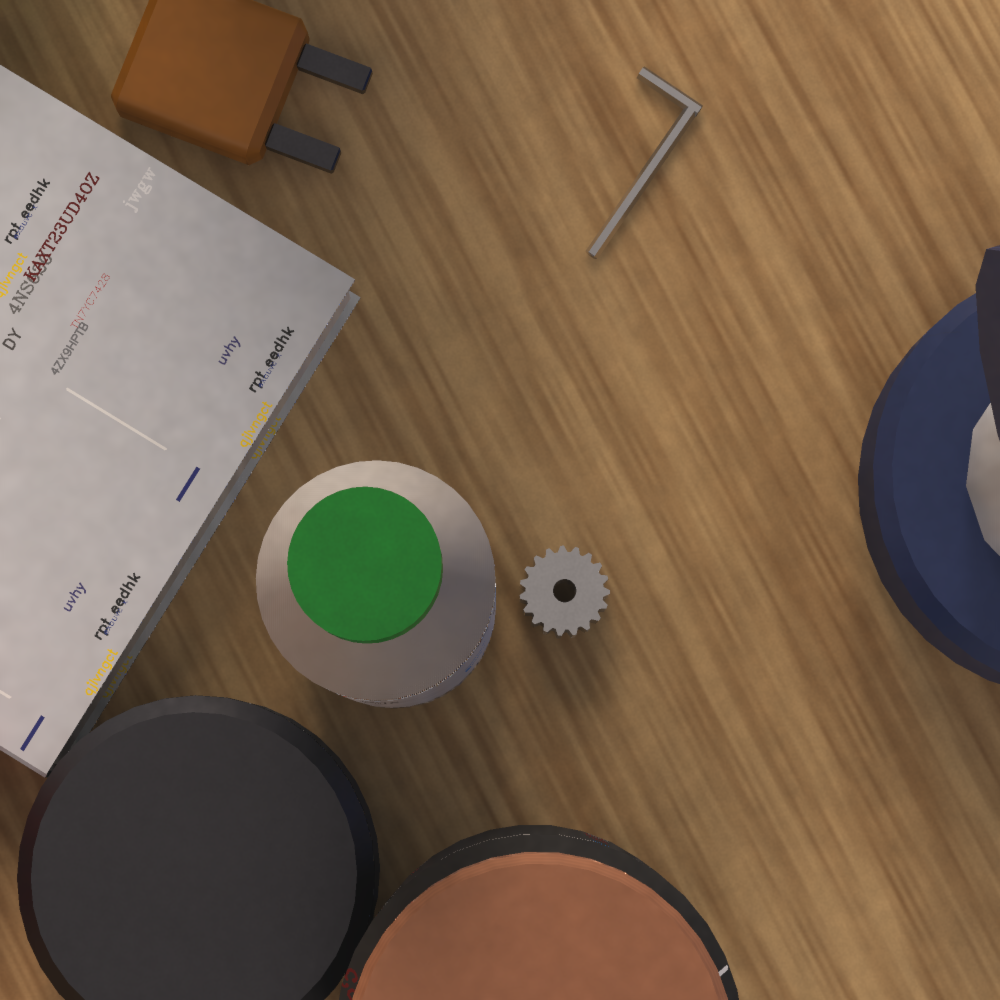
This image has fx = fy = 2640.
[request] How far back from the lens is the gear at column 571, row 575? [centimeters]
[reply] I'd estimate 65 centimetres.
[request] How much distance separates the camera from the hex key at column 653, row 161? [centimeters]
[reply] I'd say 67 centimetres.
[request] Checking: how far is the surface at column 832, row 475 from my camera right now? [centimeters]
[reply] About 67 centimetres.
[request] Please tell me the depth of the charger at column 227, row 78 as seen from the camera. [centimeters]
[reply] Estimated at 66 centimetres.
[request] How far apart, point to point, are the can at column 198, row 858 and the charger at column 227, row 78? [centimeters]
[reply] roughly 19 centimetres
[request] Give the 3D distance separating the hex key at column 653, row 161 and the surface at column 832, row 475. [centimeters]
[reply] Roughly 9 centimetres in a straight line.
